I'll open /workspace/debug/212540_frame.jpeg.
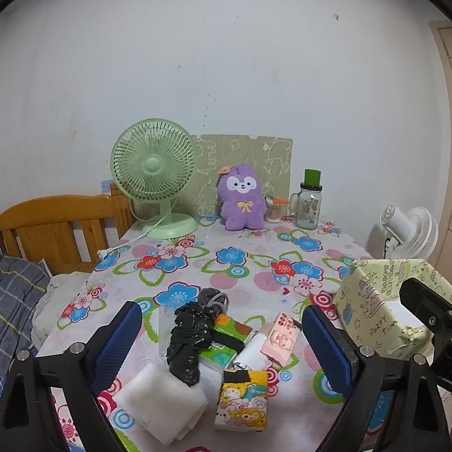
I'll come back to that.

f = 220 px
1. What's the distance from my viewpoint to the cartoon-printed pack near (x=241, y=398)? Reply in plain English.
I'd estimate 7.2 inches.
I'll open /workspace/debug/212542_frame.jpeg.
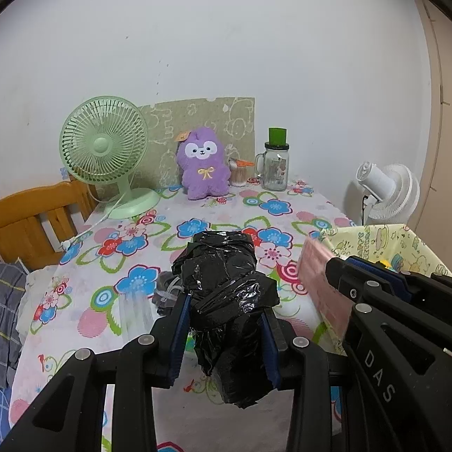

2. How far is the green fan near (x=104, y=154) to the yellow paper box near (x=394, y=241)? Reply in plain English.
That's roughly 23.7 inches.
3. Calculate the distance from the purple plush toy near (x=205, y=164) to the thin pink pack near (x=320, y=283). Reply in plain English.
Best guess: 19.5 inches.
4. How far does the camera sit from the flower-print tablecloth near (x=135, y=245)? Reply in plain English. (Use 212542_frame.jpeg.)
It's 17.1 inches away.
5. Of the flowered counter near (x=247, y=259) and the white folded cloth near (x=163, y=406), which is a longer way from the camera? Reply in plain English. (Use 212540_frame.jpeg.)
The flowered counter is the more distant one.
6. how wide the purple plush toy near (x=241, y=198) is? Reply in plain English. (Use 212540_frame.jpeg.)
Looks like 5.4 inches.
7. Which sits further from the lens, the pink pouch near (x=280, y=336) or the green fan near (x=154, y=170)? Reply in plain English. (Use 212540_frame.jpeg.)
The green fan sits farther back.
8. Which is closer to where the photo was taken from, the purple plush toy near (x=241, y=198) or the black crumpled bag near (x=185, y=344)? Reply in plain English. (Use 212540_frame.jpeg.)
The closer one is the black crumpled bag.
